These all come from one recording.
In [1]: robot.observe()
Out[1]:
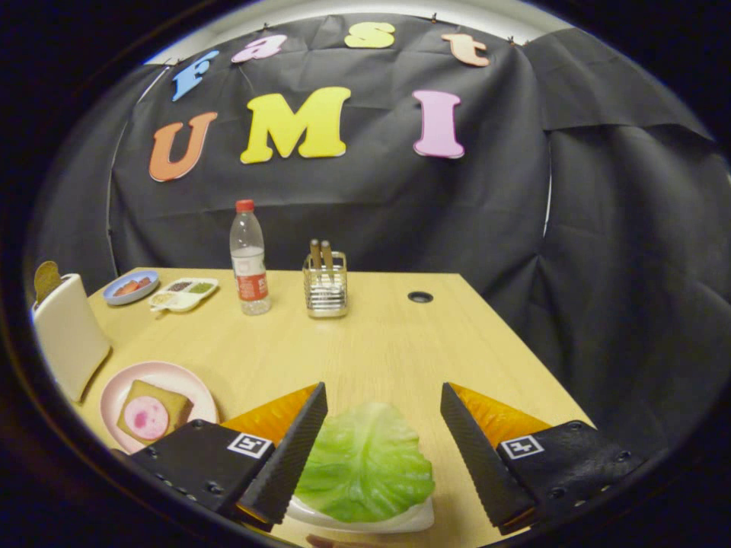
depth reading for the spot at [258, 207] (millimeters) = 732
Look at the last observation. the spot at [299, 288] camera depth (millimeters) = 587
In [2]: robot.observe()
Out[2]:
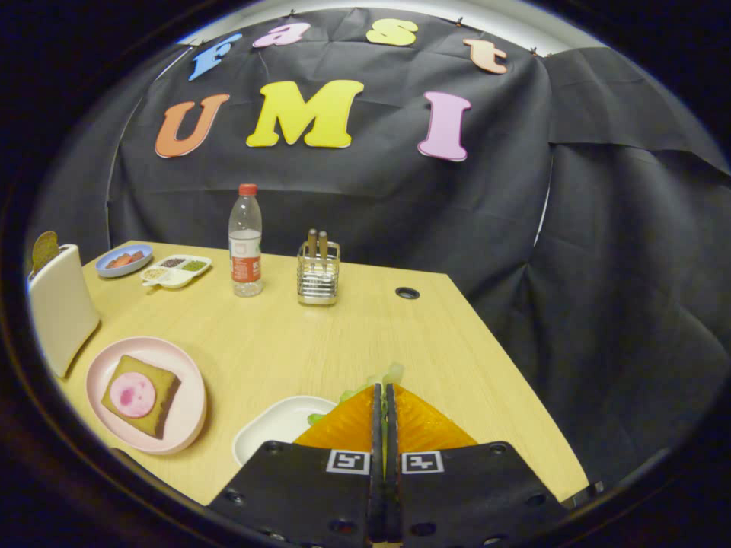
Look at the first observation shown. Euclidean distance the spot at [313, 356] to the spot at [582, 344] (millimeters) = 785
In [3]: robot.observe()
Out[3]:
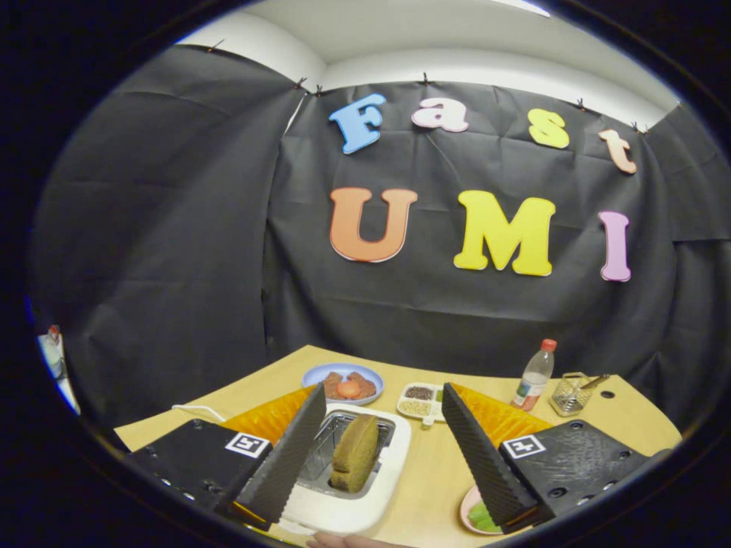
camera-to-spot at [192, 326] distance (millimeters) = 654
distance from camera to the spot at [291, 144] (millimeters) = 901
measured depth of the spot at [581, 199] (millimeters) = 622
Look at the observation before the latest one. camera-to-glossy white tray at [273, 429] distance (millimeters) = 181
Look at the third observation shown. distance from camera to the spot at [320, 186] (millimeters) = 921
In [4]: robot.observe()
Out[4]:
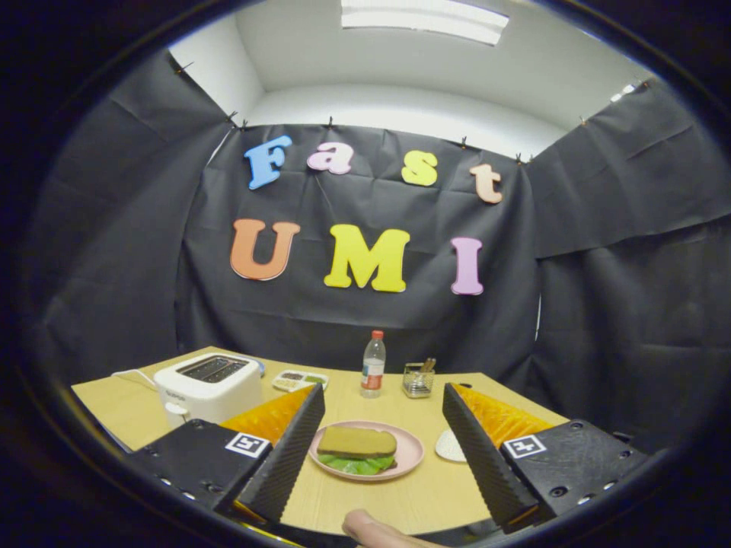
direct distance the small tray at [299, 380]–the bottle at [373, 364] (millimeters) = 255
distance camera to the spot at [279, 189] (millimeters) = 1122
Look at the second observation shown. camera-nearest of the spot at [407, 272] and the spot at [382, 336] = spot at [382, 336]
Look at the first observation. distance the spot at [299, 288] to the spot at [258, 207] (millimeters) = 382
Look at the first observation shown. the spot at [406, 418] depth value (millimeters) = 217
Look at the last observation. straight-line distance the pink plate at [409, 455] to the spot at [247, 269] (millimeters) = 1024
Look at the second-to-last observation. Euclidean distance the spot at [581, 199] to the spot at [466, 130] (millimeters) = 567
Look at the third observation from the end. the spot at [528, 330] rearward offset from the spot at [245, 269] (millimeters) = 306
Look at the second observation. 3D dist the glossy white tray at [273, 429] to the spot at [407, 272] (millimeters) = 588
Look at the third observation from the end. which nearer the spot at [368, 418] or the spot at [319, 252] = spot at [368, 418]
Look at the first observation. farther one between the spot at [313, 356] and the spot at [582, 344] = spot at [582, 344]
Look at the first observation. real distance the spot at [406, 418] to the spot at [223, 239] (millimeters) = 833
